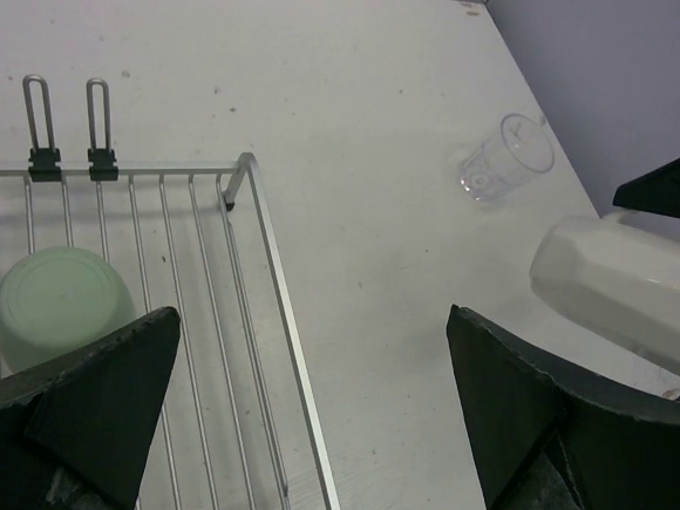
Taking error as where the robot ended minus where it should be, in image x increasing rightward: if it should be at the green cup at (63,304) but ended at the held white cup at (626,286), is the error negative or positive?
Positive
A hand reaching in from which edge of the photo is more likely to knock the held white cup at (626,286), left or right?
Right
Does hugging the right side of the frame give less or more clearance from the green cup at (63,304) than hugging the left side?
More
